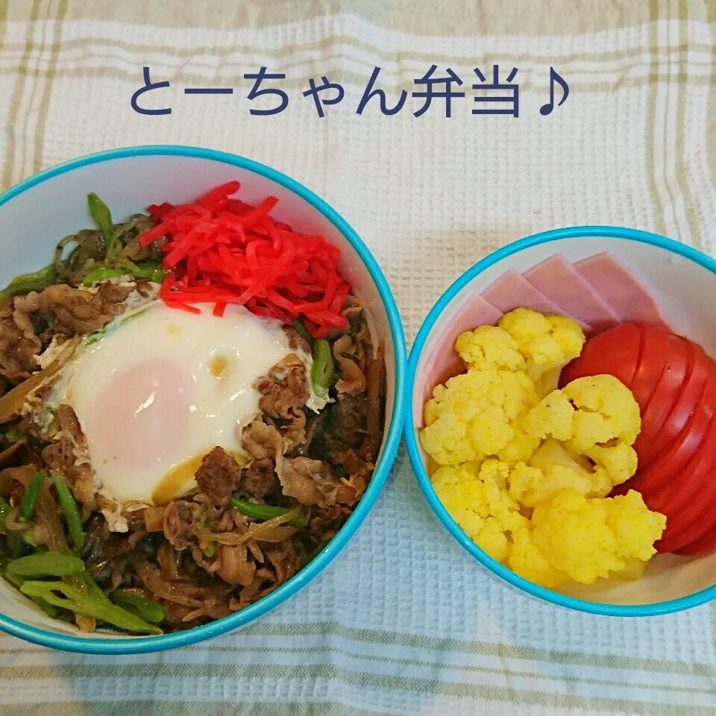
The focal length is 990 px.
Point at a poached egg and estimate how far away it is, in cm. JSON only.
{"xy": [166, 394], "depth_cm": 31.4}
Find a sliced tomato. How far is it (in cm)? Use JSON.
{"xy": [664, 402], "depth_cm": 31.1}
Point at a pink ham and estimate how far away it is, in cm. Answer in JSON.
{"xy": [445, 342], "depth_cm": 31.7}
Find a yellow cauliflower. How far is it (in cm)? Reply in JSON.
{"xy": [595, 533], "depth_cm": 29.0}
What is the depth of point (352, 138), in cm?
39.7
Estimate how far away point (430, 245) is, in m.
0.376
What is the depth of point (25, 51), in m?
0.421
